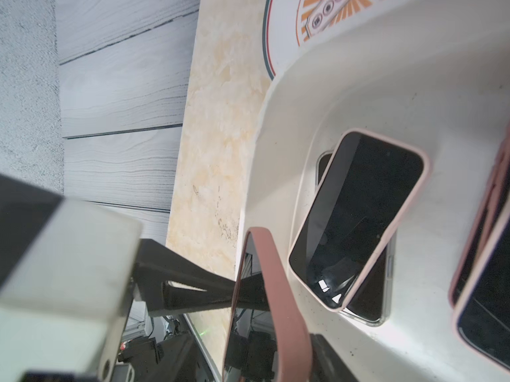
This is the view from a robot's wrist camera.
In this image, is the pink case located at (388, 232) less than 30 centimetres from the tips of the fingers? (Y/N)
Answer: Y.
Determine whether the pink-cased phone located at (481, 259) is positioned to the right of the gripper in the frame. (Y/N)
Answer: Y.
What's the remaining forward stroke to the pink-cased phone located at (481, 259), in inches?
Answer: 1.5 inches or so.
